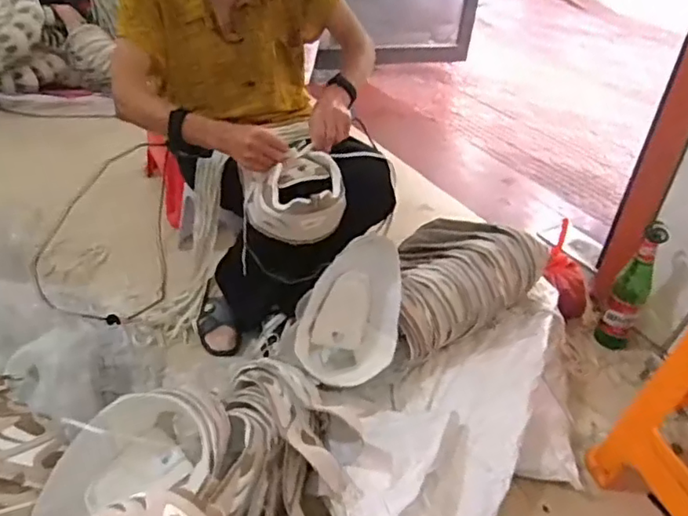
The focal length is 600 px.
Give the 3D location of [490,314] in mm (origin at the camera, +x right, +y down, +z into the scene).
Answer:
(285, 109, 1167)

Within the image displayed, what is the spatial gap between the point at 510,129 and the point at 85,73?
1.761m

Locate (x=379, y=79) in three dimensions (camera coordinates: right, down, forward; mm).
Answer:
(161, -811, 2725)

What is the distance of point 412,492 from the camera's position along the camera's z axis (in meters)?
0.868

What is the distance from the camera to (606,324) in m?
1.297

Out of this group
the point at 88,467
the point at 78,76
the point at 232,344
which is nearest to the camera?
the point at 88,467

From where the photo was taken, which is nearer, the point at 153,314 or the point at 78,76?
the point at 153,314

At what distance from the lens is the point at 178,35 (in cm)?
112.4

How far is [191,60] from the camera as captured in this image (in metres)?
1.148

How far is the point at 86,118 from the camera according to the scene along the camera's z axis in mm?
2256

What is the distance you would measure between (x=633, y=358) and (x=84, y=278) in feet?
4.089

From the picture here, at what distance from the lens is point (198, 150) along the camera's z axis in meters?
1.077

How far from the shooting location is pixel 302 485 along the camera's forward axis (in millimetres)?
893

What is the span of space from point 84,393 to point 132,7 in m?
0.690

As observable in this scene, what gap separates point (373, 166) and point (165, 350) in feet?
1.847

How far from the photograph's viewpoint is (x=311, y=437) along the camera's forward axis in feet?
2.902

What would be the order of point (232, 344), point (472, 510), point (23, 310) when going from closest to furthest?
point (472, 510), point (23, 310), point (232, 344)

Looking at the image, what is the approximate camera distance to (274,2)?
1.143 meters

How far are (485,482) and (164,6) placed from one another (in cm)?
99.3

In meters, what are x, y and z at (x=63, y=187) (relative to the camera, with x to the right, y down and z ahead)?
(-1.051, -0.264, 2.252)

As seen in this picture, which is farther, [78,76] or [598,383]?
[78,76]

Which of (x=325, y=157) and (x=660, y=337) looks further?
(x=660, y=337)

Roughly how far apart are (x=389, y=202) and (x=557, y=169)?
1.333m
